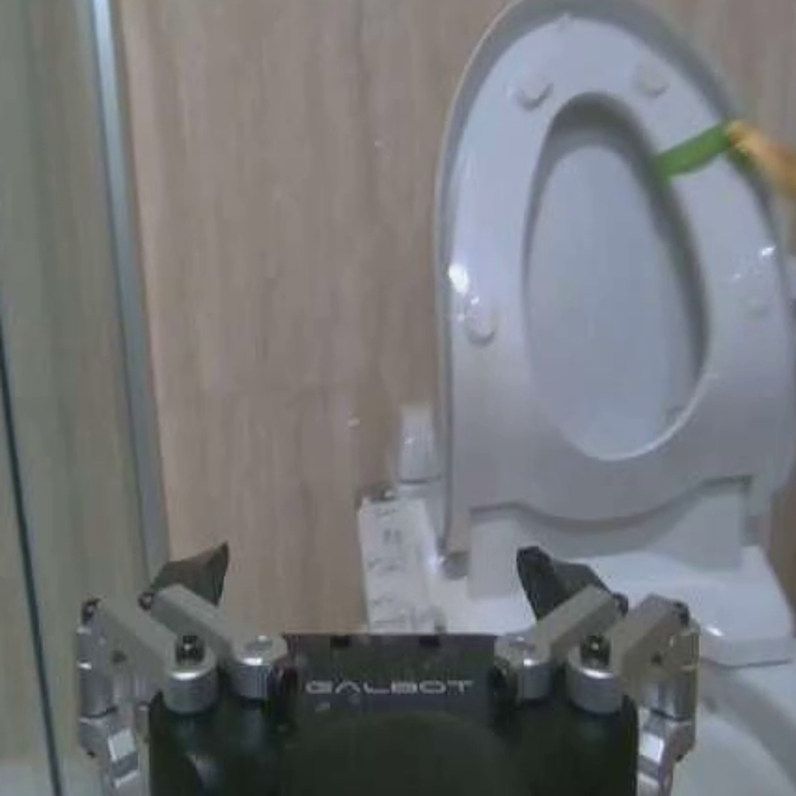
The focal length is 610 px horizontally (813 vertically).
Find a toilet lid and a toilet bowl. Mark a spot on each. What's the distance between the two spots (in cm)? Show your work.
Toilet lid: at (616, 310), depth ≈ 71.1 cm
Toilet bowl: at (612, 427), depth ≈ 72.5 cm
Difference in the image plane ≈ 10.5 cm
Depth difference = 72.5 - 71.1 = 1.4 cm
Straight-line distance = sqrt(difference in the image plane^2 + depth difference^2) = sqrt(10.5^2 + 1.4^2) = 10.6 cm
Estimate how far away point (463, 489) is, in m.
0.665
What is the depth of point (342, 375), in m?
1.000
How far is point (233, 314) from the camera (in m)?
0.977
